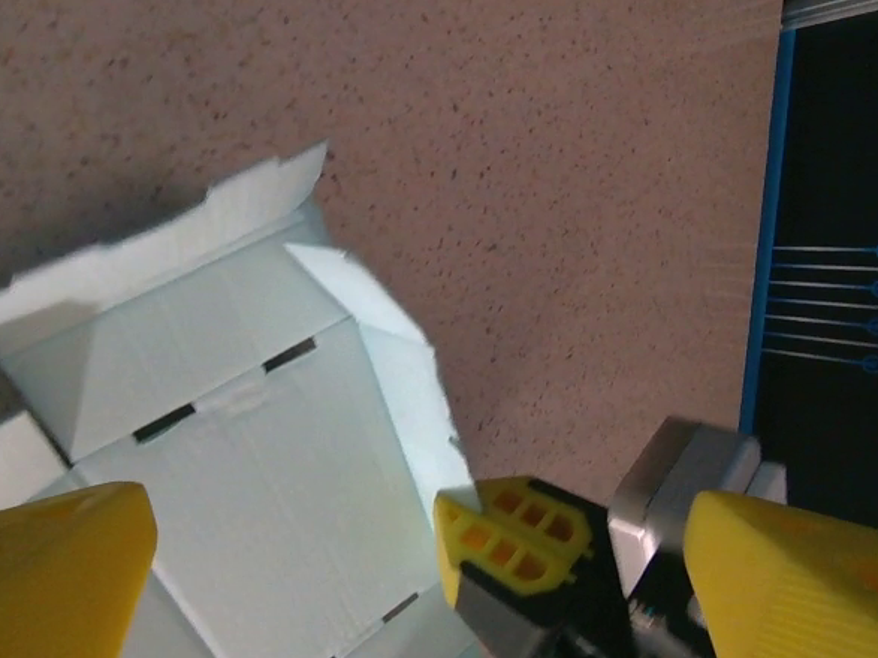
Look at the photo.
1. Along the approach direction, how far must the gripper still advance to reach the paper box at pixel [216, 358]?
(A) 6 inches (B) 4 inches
B
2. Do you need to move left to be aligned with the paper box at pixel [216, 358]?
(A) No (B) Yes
B
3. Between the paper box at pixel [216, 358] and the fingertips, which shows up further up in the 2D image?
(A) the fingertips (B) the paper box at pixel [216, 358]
B
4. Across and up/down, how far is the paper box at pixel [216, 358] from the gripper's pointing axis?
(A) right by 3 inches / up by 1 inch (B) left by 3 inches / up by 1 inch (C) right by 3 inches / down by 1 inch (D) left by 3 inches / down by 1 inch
D
